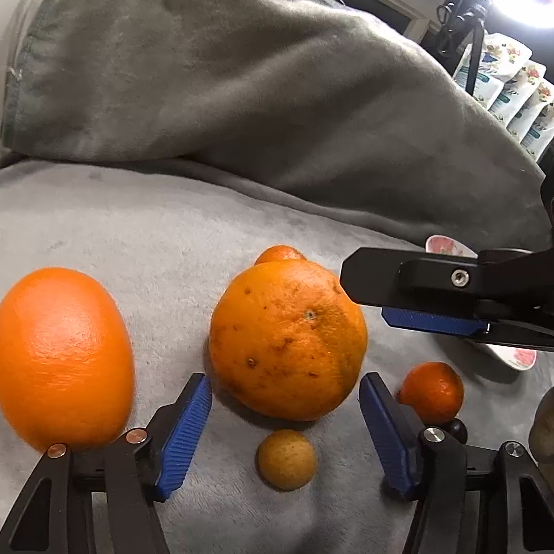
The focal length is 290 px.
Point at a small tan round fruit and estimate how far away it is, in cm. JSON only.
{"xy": [285, 452], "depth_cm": 10.7}
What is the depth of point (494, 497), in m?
0.049
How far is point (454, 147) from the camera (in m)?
0.232
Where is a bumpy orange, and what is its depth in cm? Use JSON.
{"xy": [288, 335], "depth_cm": 10.7}
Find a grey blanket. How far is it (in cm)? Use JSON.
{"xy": [290, 90], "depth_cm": 18.6}
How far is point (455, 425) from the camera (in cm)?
14.7
